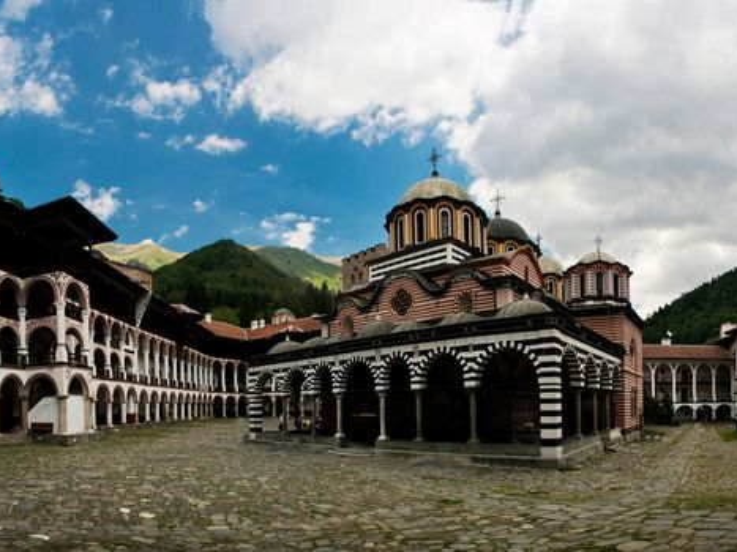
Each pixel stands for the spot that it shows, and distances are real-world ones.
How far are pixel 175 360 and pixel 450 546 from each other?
4960 centimetres

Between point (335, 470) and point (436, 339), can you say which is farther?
point (436, 339)

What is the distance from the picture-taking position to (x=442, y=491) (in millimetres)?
15556

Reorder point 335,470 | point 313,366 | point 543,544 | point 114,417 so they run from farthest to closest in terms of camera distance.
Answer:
point 114,417 > point 313,366 > point 335,470 > point 543,544

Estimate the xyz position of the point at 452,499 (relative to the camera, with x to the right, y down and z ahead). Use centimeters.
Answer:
(155, 420, 1431)

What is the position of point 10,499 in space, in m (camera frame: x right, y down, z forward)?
(-6.53, 4.07, 13.14)

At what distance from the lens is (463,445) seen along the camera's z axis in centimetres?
2381

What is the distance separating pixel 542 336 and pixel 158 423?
33.4 metres

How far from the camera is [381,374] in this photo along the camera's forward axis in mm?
25717

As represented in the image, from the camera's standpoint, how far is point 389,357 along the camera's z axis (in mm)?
25694

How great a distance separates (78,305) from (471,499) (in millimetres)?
27802

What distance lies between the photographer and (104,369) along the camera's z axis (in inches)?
1670

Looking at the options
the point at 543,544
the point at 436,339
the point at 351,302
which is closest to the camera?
the point at 543,544

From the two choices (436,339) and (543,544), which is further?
(436,339)

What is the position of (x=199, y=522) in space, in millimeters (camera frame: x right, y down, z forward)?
(-2628, 3833, 11444)

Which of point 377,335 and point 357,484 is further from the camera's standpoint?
point 377,335

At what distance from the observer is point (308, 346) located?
29.9 m

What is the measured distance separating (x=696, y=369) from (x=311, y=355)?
58.3 meters

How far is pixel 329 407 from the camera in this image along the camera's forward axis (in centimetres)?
3366

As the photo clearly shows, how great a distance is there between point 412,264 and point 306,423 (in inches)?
470

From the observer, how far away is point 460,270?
30969 millimetres

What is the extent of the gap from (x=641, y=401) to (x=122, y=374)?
98.9ft

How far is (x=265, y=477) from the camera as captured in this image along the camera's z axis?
1763 centimetres
